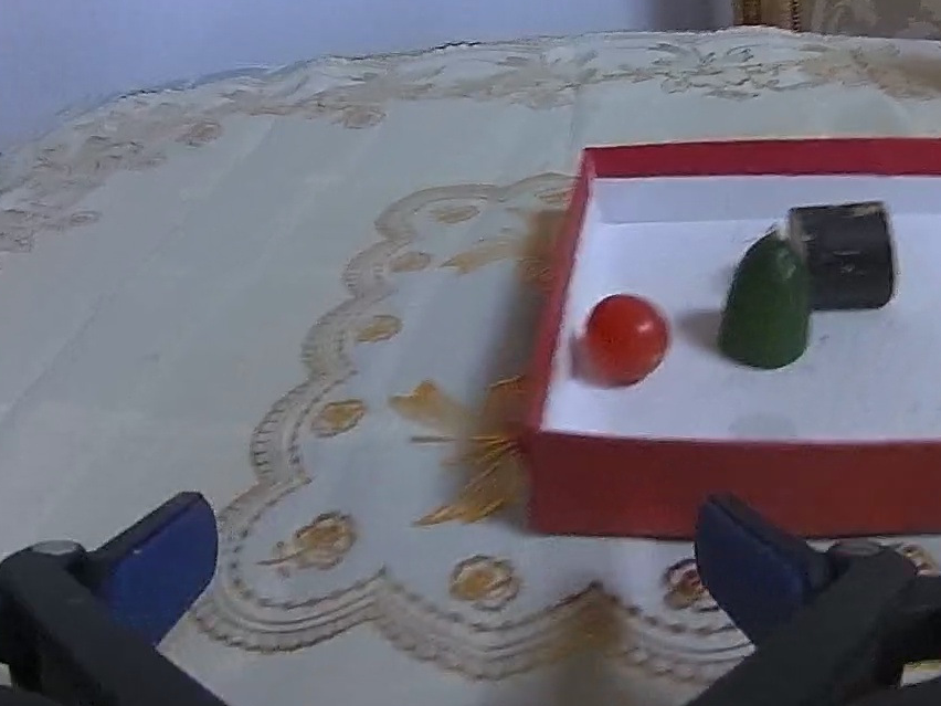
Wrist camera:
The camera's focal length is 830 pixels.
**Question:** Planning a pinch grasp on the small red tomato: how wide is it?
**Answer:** 2.6 centimeters

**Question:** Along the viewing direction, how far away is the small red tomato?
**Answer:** 24.4 centimeters

